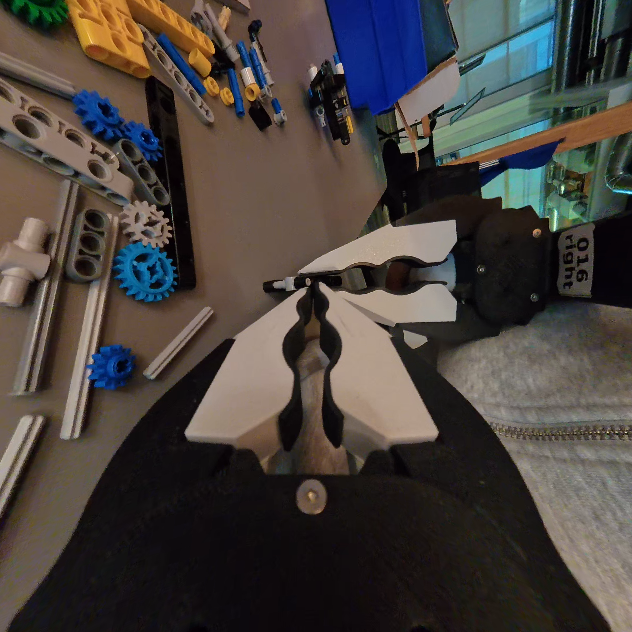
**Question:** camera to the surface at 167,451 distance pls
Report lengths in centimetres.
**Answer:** 6.1

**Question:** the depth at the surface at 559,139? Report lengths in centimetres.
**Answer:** 205.3

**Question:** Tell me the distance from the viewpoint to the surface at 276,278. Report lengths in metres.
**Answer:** 0.179

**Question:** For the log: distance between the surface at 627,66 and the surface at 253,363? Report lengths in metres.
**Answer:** 5.394

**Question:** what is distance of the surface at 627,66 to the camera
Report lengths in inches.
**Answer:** 118.2

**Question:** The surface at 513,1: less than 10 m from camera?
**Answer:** Yep.

